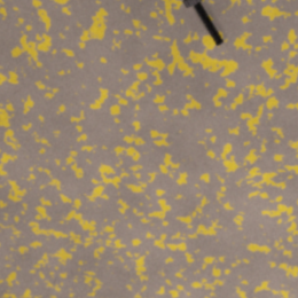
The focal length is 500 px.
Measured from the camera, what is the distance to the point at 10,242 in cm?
45.0

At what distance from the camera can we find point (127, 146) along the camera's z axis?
0.392 m

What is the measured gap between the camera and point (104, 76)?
0.364m

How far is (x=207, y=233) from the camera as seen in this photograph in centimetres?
42.8

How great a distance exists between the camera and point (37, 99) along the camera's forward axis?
1.241 feet

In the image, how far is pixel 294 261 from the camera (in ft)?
1.429
